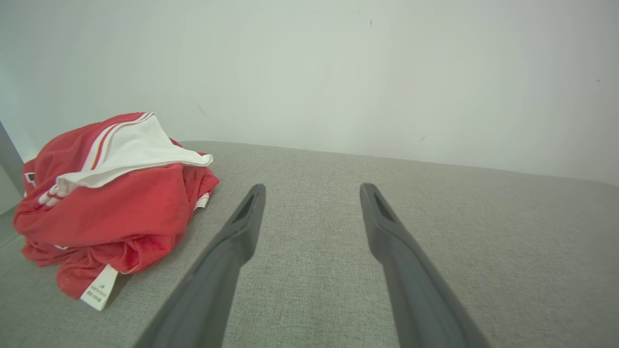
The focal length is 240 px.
<question>Let me know the depth of the spot at pixel (x=86, y=63). [centimetres] Roughly is fine. Spell it out.</question>
<answer>Fifty-eight centimetres.</answer>
<question>how far away is the spot at pixel (x=508, y=234) from the camera in this shot
[centimetres] Roughly is fine. Spell it out.</question>
<answer>Twenty-nine centimetres.</answer>
<question>How far back from the lens is the spot at pixel (x=539, y=163)? [centimetres] Roughly is fine. Spell it out.</question>
<answer>Sixty-four centimetres.</answer>
<question>So how far away from us is the spot at pixel (x=535, y=149) in this picture? [centimetres] Roughly is fine. Spell it out.</question>
<answer>Sixty-two centimetres.</answer>
<question>Need depth of the spot at pixel (x=293, y=154) from the camera. [centimetres] Roughly is fine. Spell it out.</question>
<answer>Forty-five centimetres.</answer>
<question>Range to the spot at pixel (x=104, y=320)? [centimetres] Roughly is fine. Spell it out.</question>
<answer>Eighteen centimetres.</answer>
